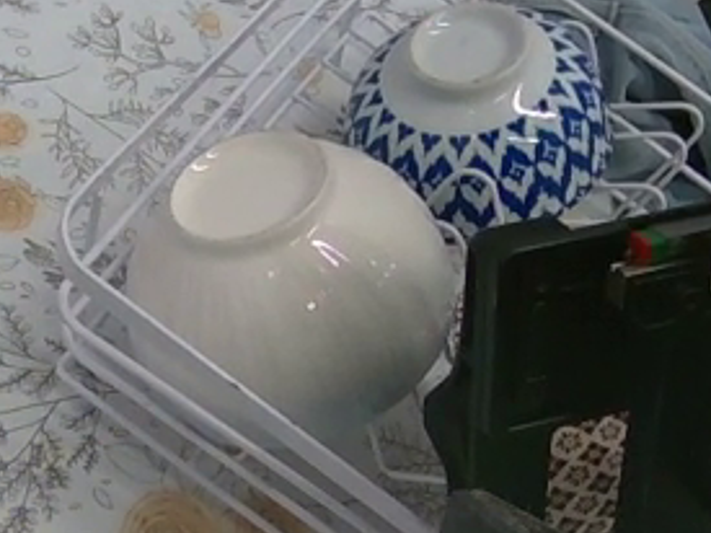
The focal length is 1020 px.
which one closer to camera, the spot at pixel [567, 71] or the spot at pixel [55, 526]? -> spot at pixel [55, 526]
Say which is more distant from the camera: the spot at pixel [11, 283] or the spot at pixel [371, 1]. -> spot at pixel [371, 1]
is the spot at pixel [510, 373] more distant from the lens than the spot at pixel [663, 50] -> no
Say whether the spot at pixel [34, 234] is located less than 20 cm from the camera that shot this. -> no
